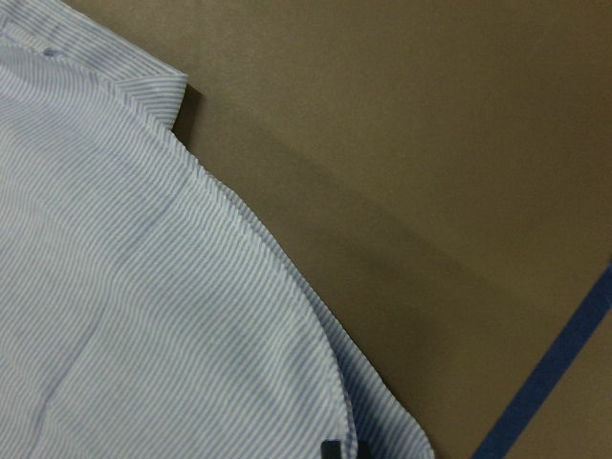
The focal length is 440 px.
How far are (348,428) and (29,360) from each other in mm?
157

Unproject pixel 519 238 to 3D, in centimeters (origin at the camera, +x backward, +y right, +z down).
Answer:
(-19.2, 9.2, 0.5)

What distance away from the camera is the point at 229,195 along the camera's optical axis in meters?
0.210

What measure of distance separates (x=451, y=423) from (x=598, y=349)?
67mm

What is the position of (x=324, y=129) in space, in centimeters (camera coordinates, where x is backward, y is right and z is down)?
(-21.3, 0.8, -4.8)

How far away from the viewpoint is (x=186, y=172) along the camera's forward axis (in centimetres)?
20.8

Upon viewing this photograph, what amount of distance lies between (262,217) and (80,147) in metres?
0.099

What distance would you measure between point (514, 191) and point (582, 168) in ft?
0.097

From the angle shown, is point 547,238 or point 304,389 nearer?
point 304,389

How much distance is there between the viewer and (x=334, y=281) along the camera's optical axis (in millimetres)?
204

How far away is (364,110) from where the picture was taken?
21.1cm

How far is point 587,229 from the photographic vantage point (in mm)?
188

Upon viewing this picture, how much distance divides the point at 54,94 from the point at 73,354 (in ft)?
0.439

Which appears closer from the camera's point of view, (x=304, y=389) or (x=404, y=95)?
(x=304, y=389)

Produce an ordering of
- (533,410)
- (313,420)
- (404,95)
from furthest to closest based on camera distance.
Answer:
(404,95) → (533,410) → (313,420)

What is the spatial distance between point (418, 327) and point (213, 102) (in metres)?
0.148

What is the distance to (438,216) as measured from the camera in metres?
0.199

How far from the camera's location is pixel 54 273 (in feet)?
0.708

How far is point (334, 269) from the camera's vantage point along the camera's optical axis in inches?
8.05

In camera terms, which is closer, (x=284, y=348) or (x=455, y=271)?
(x=284, y=348)

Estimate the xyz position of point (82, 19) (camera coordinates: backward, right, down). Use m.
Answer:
(-0.240, -0.122, -0.114)

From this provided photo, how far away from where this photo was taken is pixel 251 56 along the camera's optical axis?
224 mm

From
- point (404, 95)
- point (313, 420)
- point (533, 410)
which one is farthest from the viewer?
point (404, 95)
